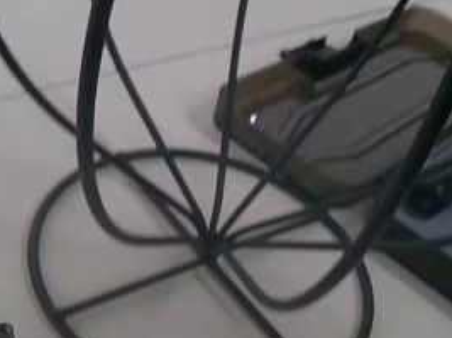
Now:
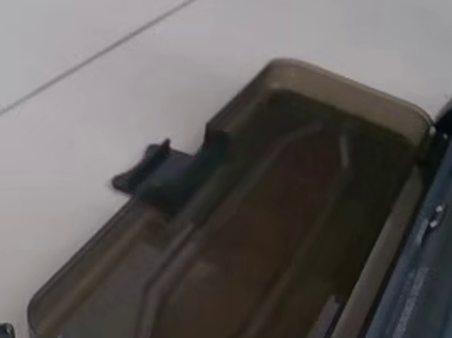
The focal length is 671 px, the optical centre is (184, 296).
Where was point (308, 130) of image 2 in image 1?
[430, 59]
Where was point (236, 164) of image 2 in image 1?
[368, 63]
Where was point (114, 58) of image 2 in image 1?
out of view
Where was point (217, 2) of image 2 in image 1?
out of view
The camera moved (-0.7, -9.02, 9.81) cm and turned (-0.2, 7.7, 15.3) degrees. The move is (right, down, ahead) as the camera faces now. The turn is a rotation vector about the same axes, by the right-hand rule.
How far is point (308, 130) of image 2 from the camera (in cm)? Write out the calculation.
In image 1: (430, 59)
Lens distortion: small
Corrected for the turn = (430, 59) rotated by (0.2, -7.7, -15.3) degrees = (265, 21)
Disparity in y = 21 − 130 = -109 px
Pixels from centre = 21 − 296 = -275 px
Depth = (focal length × move down − pixels from centre × move ahead) ÷ disparity = (671 × (-9.02) − (-275) × 9.81) ÷ (-109) = (-6052.42 − (-2697.75)) ÷ (-109) = -3354.67 ÷ (-109) = 30.8 cm
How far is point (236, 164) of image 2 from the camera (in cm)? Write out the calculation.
In image 1: (368, 63)
Lens distortion: small
Corrected for the turn = (368, 63) rotated by (0.2, -7.7, -15.3) degrees = (209, 38)
Disparity in y = 38 − 164 = -126 px
Pixels from centre = 38 − 296 = -258 px
Depth = (focal length × move down − pixels from centre × move ahead) ÷ disparity = (671 × (-9.02) − (-258) × 9.81) ÷ (-126) = (-6052.42 − (-2530.98)) ÷ (-126) = -3521.44 ÷ (-126) = 27.9 cm
